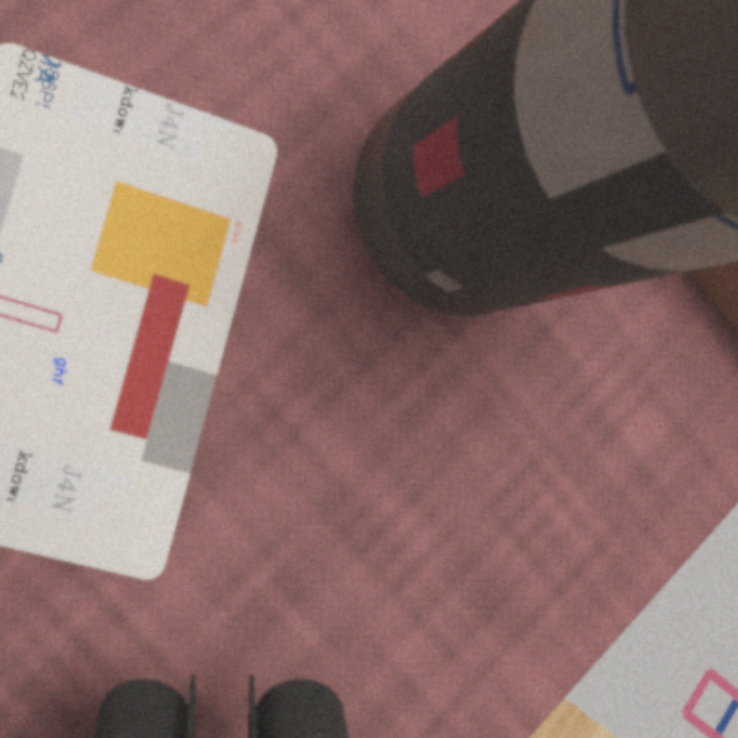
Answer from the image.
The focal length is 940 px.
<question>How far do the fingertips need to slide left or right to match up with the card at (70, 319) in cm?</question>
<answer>left by 3</answer>
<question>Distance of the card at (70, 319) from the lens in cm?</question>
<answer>17</answer>
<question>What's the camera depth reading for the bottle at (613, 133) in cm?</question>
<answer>11</answer>
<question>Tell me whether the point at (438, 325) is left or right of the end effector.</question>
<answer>right</answer>
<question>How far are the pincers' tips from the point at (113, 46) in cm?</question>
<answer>12</answer>
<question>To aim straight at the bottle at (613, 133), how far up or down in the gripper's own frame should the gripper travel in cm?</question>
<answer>up by 9</answer>
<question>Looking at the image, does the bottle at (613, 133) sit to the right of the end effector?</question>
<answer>yes</answer>
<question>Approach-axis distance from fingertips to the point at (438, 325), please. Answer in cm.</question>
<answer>6</answer>
